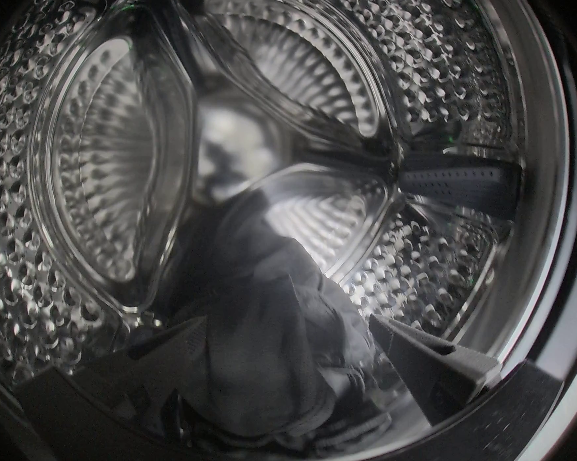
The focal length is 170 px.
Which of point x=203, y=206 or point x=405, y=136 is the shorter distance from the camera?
point x=203, y=206

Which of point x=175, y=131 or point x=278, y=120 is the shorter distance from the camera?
point x=175, y=131

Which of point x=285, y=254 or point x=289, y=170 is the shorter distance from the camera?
point x=289, y=170

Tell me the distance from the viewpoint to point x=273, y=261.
217 millimeters

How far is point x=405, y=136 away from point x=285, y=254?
268 millimeters

